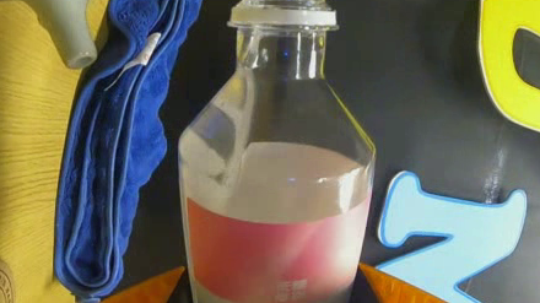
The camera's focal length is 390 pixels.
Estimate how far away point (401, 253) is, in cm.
52.9
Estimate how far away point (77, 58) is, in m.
0.106
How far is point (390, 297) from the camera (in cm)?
10.9
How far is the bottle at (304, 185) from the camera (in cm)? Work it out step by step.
Real size ≈ 5.3 cm
Edges: (181, 185), (371, 185)
Size in pixels = 371 - 181 = 190 px
Depth = focal length × real size / size in pixels = 390 × 5.3 / 190 = 10.9 cm
